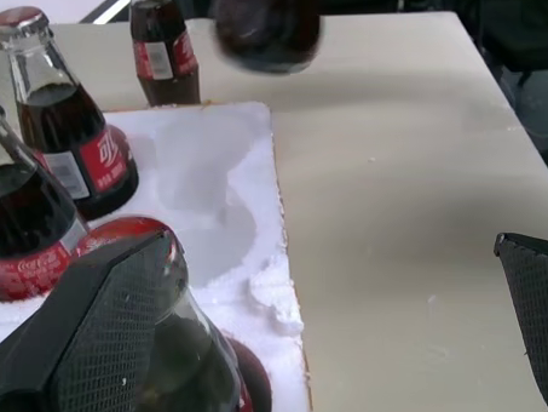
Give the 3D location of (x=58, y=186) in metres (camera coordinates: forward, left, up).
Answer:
(0.227, 0.102, 0.009)

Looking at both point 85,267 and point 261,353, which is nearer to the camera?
point 85,267

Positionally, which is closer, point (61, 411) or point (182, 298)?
point (61, 411)

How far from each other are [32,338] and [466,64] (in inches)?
23.91

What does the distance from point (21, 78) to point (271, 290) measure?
0.177m

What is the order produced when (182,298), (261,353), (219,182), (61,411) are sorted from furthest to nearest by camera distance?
1. (219,182)
2. (261,353)
3. (182,298)
4. (61,411)

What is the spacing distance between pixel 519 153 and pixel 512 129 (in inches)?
1.68

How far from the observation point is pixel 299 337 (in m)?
0.196

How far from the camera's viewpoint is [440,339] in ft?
0.969

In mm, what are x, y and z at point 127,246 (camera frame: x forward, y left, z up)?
(87, 27, -7)

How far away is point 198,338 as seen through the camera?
13.8 cm

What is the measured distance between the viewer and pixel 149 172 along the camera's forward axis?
0.318m

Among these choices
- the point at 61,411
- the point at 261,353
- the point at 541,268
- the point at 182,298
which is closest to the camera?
the point at 61,411

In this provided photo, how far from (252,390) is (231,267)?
63mm

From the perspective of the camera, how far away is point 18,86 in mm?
261

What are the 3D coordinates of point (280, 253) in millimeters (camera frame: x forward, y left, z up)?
(228, -3, -23)

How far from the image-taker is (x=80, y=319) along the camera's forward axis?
0.065 meters

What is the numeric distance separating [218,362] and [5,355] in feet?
0.302

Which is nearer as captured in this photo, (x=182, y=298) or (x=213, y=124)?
(x=182, y=298)

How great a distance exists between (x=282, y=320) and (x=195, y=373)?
0.062 meters

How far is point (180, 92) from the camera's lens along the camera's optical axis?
431mm

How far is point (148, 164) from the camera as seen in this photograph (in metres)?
0.318

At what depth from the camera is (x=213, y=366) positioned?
0.474ft
